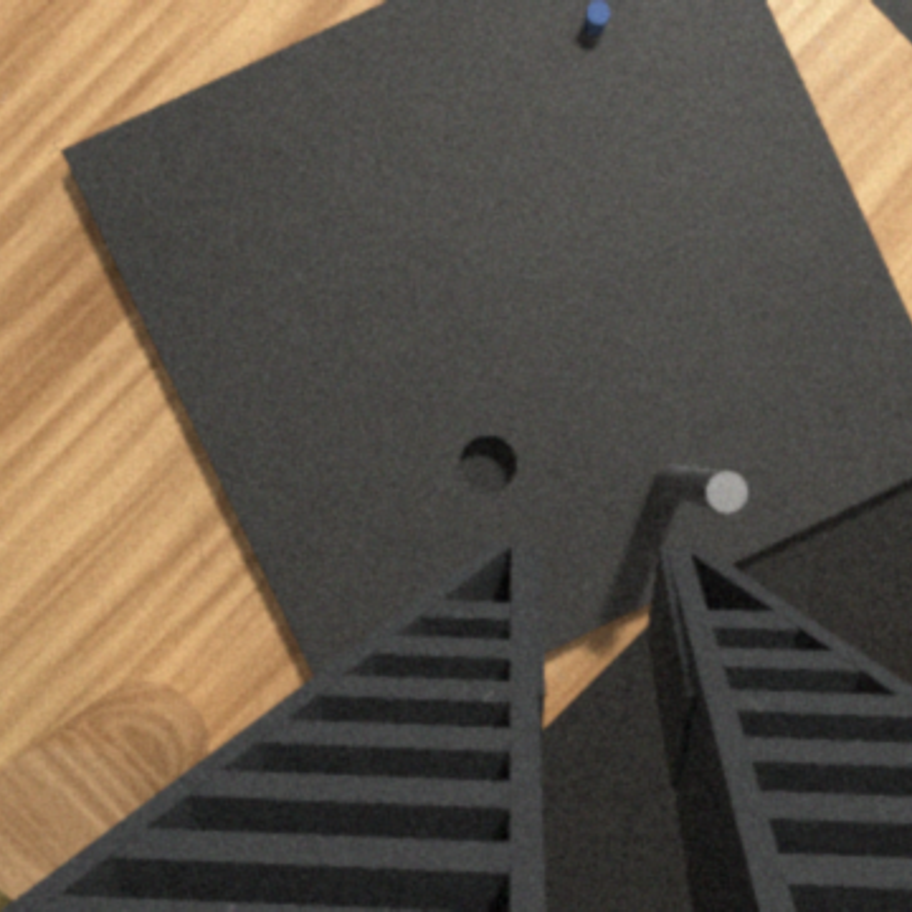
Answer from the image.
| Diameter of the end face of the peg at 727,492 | 1 cm |
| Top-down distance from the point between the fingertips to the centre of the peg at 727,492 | 5 cm |
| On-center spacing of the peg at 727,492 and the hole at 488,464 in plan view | 6 cm |
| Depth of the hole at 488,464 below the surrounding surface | 1 cm |
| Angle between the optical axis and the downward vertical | 1° |
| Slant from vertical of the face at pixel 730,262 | 90° |
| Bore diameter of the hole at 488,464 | 2 cm |
